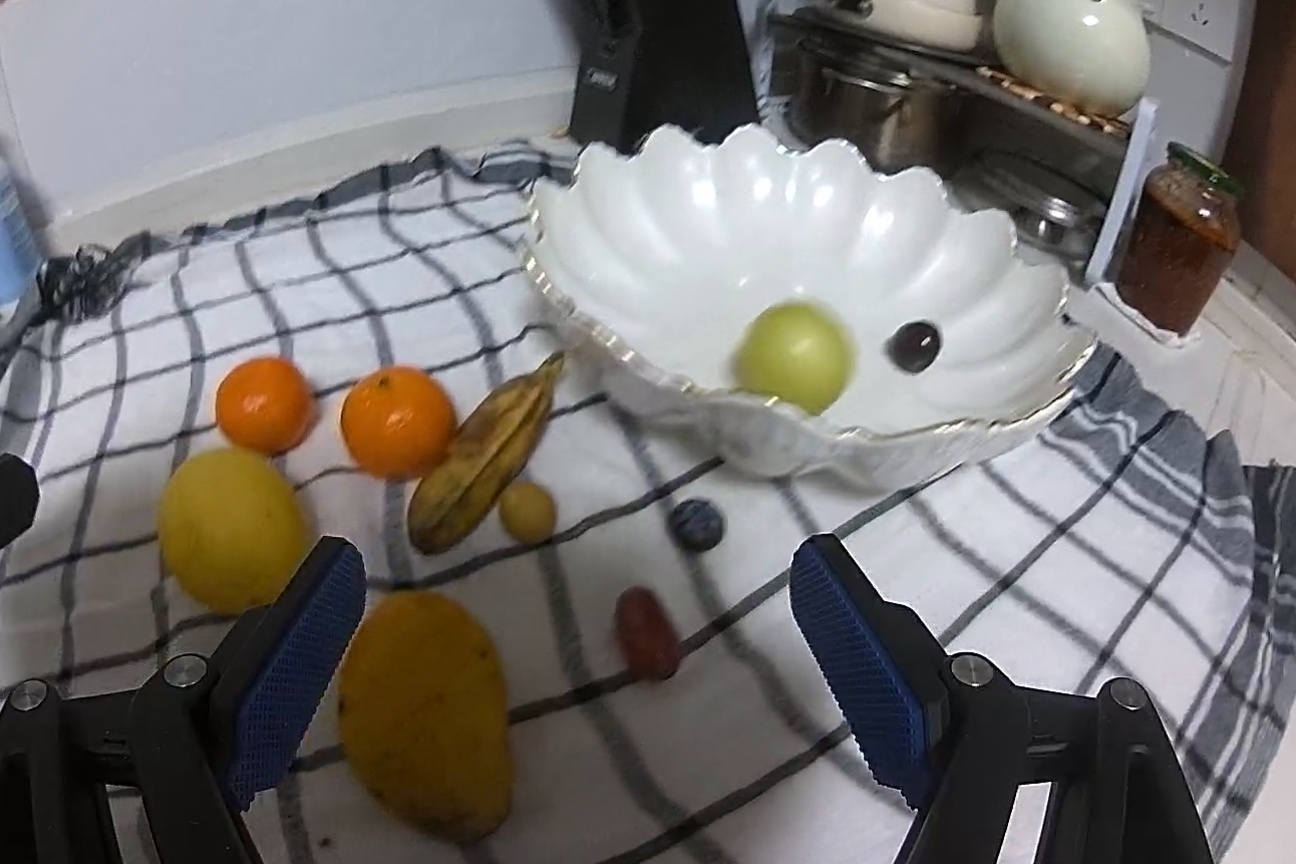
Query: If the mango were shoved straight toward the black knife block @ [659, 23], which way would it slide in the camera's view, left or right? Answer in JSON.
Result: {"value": "right"}
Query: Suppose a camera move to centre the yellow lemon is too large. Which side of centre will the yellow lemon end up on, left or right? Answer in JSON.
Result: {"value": "right"}
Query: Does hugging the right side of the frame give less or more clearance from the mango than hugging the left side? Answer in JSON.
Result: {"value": "more"}
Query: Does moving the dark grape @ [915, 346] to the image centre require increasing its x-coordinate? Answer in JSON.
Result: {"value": "no"}
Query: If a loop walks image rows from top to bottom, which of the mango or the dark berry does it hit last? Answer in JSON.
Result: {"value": "the mango"}
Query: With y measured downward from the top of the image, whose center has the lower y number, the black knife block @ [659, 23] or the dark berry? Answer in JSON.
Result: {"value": "the black knife block"}
